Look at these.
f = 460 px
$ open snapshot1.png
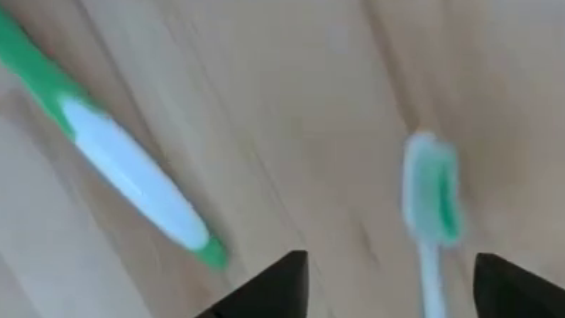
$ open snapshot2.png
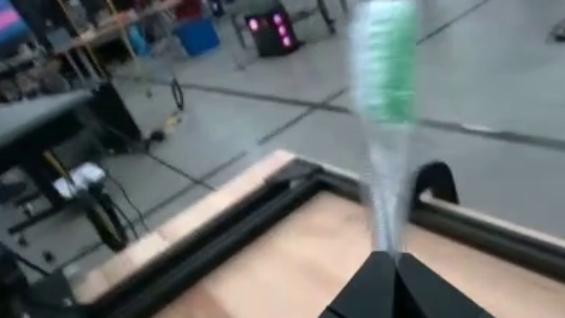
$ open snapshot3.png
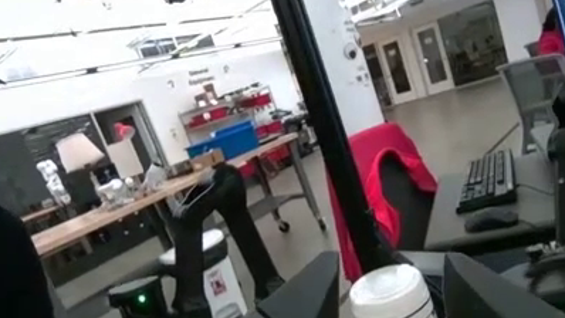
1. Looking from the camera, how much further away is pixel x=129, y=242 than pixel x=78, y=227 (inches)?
28.3
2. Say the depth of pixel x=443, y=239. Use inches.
40.1
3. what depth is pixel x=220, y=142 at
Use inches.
146.4
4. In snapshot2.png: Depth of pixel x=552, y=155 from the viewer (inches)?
74.5
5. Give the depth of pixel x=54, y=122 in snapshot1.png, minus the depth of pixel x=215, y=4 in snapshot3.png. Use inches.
-199.2
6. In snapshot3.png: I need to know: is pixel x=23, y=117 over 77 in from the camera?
Yes.
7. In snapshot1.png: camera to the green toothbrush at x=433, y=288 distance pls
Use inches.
5.7
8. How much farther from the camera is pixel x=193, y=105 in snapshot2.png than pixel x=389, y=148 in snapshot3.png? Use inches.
112.0
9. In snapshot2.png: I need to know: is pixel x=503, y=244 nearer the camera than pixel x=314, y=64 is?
Yes.
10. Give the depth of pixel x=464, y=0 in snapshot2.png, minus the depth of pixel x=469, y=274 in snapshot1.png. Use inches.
166.6
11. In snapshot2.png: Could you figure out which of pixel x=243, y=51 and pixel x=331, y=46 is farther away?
pixel x=243, y=51
